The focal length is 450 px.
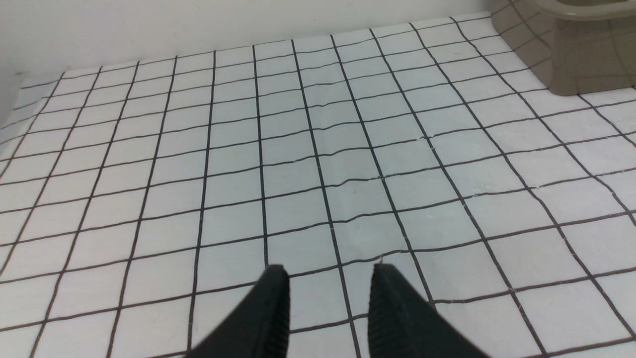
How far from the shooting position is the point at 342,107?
1.424 ft

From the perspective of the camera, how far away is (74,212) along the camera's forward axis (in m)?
0.36

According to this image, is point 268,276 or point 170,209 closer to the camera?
point 268,276

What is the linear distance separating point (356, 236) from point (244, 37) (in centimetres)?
34.9

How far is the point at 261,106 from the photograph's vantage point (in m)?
0.45

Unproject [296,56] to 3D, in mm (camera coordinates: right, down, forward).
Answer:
(-27, -150, 523)

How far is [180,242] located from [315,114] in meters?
0.18

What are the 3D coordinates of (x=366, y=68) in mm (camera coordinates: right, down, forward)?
(51, -125, 483)

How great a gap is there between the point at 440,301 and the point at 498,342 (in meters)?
0.04

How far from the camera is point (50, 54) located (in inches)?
21.81

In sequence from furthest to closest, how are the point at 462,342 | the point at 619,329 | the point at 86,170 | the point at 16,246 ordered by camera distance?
the point at 86,170
the point at 16,246
the point at 619,329
the point at 462,342

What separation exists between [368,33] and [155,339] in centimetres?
42.4

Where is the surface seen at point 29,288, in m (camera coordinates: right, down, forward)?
(-0.198, 0.071, 0.308)

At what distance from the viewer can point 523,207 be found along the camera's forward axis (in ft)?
1.03

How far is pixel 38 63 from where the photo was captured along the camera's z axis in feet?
1.84

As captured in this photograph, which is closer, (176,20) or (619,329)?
(619,329)

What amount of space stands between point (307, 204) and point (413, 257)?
0.09 m

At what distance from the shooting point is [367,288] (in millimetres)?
278

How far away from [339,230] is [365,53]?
0.880ft

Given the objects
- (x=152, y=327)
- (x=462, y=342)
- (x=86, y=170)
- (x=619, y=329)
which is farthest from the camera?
(x=86, y=170)

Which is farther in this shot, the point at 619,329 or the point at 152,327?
the point at 152,327

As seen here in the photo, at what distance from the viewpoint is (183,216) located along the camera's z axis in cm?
34.5

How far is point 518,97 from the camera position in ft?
1.35
